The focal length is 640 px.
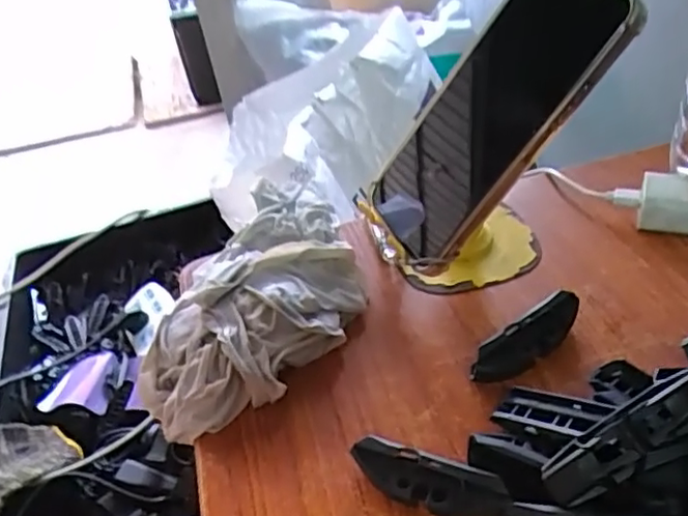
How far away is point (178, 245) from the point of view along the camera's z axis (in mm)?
1029

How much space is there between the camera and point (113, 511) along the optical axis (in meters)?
0.67

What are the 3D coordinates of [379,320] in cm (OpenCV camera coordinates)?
(2.1, 3.7, 37.2)

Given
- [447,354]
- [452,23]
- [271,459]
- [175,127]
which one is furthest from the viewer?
[175,127]

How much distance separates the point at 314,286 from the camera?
1.181 ft

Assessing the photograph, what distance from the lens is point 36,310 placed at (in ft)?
3.22

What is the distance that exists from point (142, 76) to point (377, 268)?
2301 mm

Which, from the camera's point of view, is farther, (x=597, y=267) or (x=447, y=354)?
(x=597, y=267)

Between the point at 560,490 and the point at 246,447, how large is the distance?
5.88 inches

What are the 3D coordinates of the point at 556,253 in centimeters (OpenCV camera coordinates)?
(13.4, -0.3, 39.6)

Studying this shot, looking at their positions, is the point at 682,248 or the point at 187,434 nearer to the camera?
the point at 187,434

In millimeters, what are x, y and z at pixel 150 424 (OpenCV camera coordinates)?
(-217, 187, 722)

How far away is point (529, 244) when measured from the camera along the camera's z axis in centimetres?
40.6

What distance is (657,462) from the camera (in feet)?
0.76

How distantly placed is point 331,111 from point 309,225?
352 millimetres

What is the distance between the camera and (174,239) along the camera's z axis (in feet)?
3.38

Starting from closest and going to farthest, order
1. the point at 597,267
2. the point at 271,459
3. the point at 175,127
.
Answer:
the point at 271,459 → the point at 597,267 → the point at 175,127

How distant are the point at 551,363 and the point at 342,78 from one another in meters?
0.48

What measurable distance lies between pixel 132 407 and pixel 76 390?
0.267 ft

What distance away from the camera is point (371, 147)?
75.0 centimetres

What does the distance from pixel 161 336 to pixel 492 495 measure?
0.655ft

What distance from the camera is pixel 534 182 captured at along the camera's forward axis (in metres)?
0.46
